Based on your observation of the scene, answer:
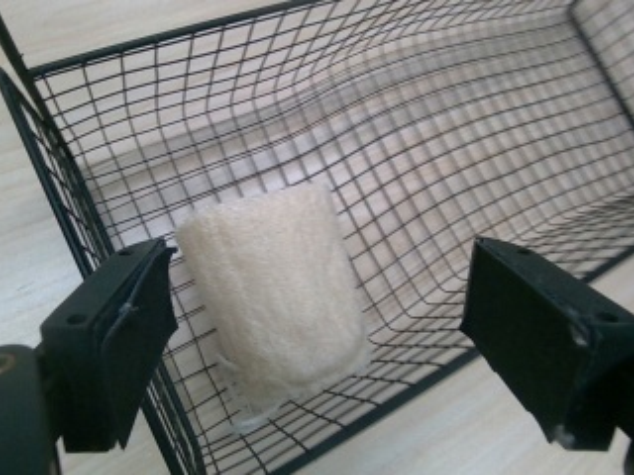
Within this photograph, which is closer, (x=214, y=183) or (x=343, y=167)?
(x=214, y=183)

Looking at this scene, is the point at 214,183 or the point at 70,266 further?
the point at 214,183

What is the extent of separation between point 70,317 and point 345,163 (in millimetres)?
196

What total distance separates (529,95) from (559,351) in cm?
27.4

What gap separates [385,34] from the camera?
0.271 meters

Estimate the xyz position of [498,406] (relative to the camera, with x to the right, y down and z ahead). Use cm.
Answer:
(9.8, 9.2, 24.3)

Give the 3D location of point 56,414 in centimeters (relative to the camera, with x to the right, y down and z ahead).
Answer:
(-4.1, 2.8, 6.4)

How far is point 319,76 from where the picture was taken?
9.83 inches

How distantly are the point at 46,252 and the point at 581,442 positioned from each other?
0.657ft

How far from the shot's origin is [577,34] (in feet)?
1.086

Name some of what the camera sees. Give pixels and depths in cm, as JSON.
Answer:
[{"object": "cream sponge", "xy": [274, 287], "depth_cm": 15.0}]

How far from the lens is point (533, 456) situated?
243 millimetres

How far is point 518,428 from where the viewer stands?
244 millimetres

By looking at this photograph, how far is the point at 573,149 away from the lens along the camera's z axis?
0.304 metres

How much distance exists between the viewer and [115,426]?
6.7 centimetres

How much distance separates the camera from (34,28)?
7.93 inches

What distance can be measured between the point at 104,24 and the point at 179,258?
0.130m

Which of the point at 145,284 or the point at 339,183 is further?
the point at 339,183
